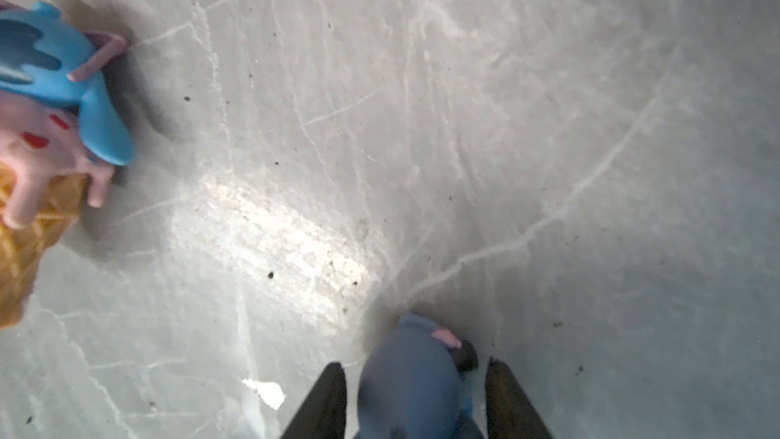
Q: Which side of the fingers is the cone at (25, 57) on, and how far over? [centimetres]
A: left: 9.1 centimeters
Q: The cone at (25, 57) is how far from the camera? [centimetres]
A: 8.9 centimeters
Q: My camera shows the cone at (25, 57); should I move up or down in this frame to point straight at it?
A: up
Q: Distance of the grey-blue donkey at (414, 410) from the gripper fingertips? [centimetres]
A: 1.6 centimeters
